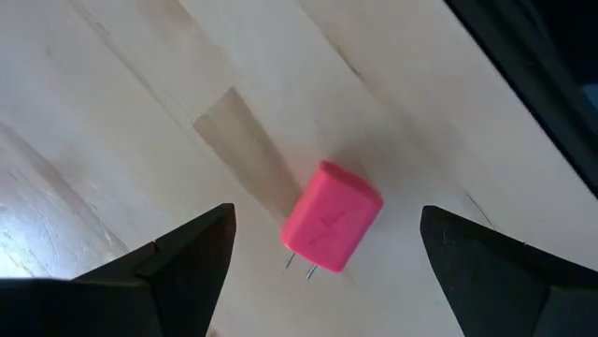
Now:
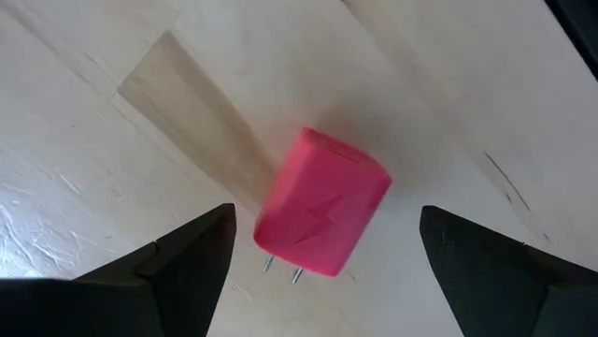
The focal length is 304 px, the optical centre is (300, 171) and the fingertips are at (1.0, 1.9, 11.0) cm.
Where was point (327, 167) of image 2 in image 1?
[336, 190]
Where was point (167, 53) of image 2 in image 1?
[231, 103]
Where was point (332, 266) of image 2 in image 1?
[337, 263]
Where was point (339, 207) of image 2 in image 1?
[343, 220]
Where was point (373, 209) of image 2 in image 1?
[369, 223]
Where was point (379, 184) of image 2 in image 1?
[374, 206]
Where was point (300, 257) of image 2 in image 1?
[313, 254]
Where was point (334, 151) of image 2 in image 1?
[342, 179]
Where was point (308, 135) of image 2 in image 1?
[324, 165]
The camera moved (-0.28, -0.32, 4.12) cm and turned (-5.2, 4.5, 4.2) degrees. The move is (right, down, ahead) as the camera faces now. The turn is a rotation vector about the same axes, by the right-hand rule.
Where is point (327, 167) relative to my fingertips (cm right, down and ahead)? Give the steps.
Match in image 1: (336, 190)
Lens distortion: small
With the camera's turn undone = (336, 190) rotated by (5.2, -4.5, -4.2) degrees = (312, 161)
Disparity in x = 312 - 327 = -15 px
Pixels from centre = 312 - 300 = 12 px
Depth = (focal length · move right - pixels from centre · move ahead) / disparity = (304 · (-0.28) - 12 · 4.12) / (-15) = (-85.12 - 49.44) / (-15) = -134.56 / (-15) = 9.0 cm
Right of the camera = (x - centre x) · depth / focal length = (327 - 300) · 9.0 / 304 = 0.8 cm
Down from the camera = (y - centre y) · depth / focal length = (167 - 171) · 9.0 / 304 = -0.1 cm
Offset = (right, down, depth) - fingertips = (0.8, -0.1, 9.0) - (1.0, 1.9, 11.0) = (-0.2, -2.0, -2.0) cm
Between the fingers? no
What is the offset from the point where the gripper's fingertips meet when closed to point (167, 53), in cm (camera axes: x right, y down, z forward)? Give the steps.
Match in image 1: (231, 103)
Lens distortion: small
With the camera's turn undone = (231, 103) rotated by (5.2, -4.5, -4.2) degrees = (197, 78)
Disparity in x = 197 - 167 = 30 px
Pixels from centre = 197 - 300 = -103 px
Depth = (focal length · move right - pixels from centre · move ahead) / disparity = (304 · (-0.28) - (-103) · 4.12) / 30 = (-85.12 - (-424.36)) / 30 = 339.24 / 30 = 11.3 cm
Right of the camera = (x - centre x) · depth / focal length = (167 - 300) · 11.3 / 304 = -4.9 cm
Down from the camera = (y - centre y) · depth / focal length = (53 - 171) · 11.3 / 304 = -4.4 cm
Offset = (right, down, depth) - fingertips = (-4.9, -4.4, 11.3) - (1.0, 1.9, 11.0) = (-5.9, -6.3, 0.3) cm
Between the fingers? no
